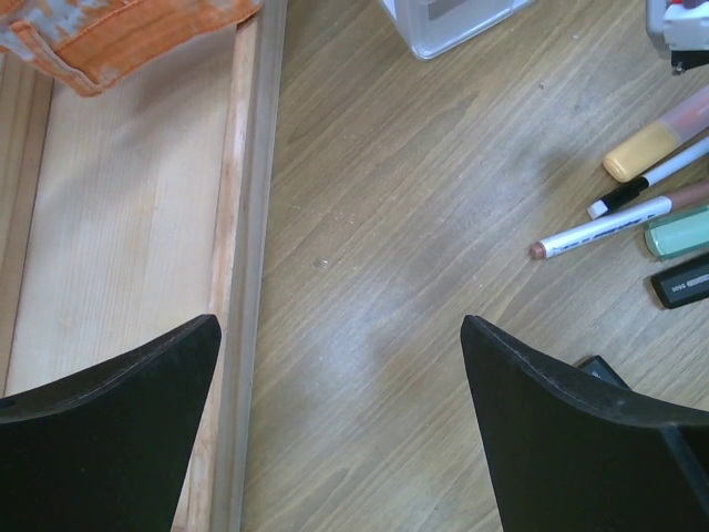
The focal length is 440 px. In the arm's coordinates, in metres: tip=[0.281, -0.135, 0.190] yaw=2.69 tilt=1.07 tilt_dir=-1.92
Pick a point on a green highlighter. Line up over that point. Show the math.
Green highlighter: at (676, 235)
Spot straight below the gripper: (394, 339)
Error right in the picture ≈ 0.187 m
Error up in the picture ≈ 0.064 m
Picture right, in the arm's axes = (cos(yaw), sin(yaw)) = (cos(2.69), sin(2.69)) = (-0.900, 0.436)
Picture up, in the arm's axes = (-sin(yaw), cos(yaw)) = (-0.436, -0.900)
Move = error right × picture right + error up × picture up = 0.187 × (-0.900, 0.436) + 0.064 × (-0.436, -0.900) = (-0.196, 0.024) m
Goal = tip + move = (0.281, -0.135) + (-0.196, 0.024) = (0.085, -0.111) m
Distance to move = √((-0.196)² + 0.024²) = 0.197 m
Already lined up (within 0.02 m)? 0.197 ≥ 0.02, so no
